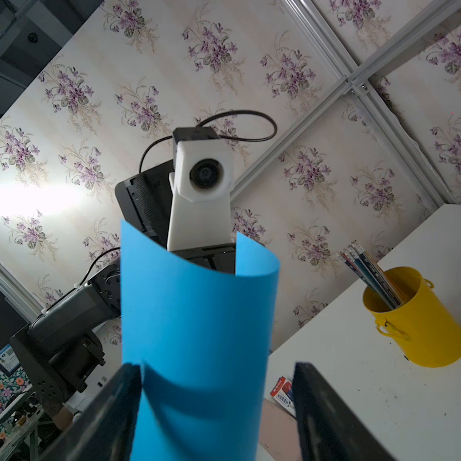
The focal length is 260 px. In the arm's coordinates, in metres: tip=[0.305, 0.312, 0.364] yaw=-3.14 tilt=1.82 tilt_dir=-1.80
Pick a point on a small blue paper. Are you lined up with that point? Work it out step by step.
Small blue paper: pixel (179, 428)
Going straight down, the gripper lands at: (249, 417)
Gap right in the image: about -0.016 m
Gap up in the image: about -0.009 m
Image right, in the arm's axes = (cos(yaw), sin(yaw)) = (cos(-3.14), sin(-3.14)) = (-1.000, -0.002)
Image up, in the arm's axes = (-sin(yaw), cos(yaw)) = (0.002, -1.000)
Move = gap right * image right + gap up * image up = -0.016 * (-1.000, -0.002) + (-0.009) * (0.002, -1.000) = (0.016, 0.009) m
Goal = tip + move = (0.305, 0.312) + (0.016, 0.009) = (0.321, 0.321) m
Length of the move = sqrt(0.016^2 + 0.009^2) = 0.018 m
Lined up (within 0.02 m)? 0.018 < 0.02, so yes
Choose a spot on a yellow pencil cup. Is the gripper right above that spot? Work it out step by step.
Yellow pencil cup: pixel (430, 338)
Going straight down, the gripper lands at: (249, 417)
Gap right in the image: about 0.152 m
Gap up in the image: about 0.274 m
Image right, in the arm's axes = (cos(yaw), sin(yaw)) = (cos(-3.14), sin(-3.14)) = (-1.000, -0.002)
Image up, in the arm's axes = (-sin(yaw), cos(yaw)) = (0.002, -1.000)
Move = gap right * image right + gap up * image up = 0.152 * (-1.000, -0.002) + 0.274 * (0.002, -1.000) = (-0.151, -0.274) m
Goal = tip + move = (0.305, 0.312) + (-0.151, -0.274) = (0.154, 0.038) m
Length of the move = sqrt((-0.151)^2 + (-0.274)^2) = 0.313 m
Lined up (within 0.02 m)? 0.313 >= 0.02, so no
